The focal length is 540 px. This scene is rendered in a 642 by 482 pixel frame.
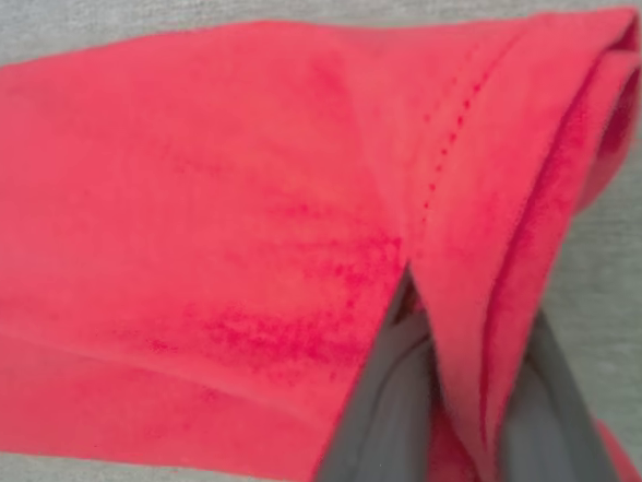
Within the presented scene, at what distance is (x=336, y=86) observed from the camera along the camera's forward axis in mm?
145

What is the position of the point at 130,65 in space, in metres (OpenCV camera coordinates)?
(-0.060, -0.057, 0.190)

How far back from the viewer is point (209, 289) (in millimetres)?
183

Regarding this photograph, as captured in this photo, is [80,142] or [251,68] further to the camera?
[80,142]

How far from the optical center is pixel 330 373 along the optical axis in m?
0.162

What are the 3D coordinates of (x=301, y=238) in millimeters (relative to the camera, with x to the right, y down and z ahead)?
(-5, -1, 163)

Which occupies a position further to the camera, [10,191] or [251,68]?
[10,191]

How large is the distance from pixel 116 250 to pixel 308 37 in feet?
0.322

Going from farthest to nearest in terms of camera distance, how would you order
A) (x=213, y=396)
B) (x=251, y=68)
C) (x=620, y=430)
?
(x=213, y=396) → (x=251, y=68) → (x=620, y=430)

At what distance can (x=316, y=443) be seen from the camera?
0.570 ft

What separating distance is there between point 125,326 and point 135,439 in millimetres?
43

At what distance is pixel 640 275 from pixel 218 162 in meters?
0.127

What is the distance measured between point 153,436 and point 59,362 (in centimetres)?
4.8

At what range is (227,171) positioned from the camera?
6.85 inches

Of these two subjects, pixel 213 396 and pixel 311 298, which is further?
pixel 213 396

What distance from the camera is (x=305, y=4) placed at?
165 mm

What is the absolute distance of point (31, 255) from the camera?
21.8cm

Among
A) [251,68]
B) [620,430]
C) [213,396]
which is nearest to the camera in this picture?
[620,430]

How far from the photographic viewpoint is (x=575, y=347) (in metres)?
0.135

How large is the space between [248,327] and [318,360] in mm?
26

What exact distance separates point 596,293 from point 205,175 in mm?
122

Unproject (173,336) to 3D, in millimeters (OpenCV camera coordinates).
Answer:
(-47, 31, 194)

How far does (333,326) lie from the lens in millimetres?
160
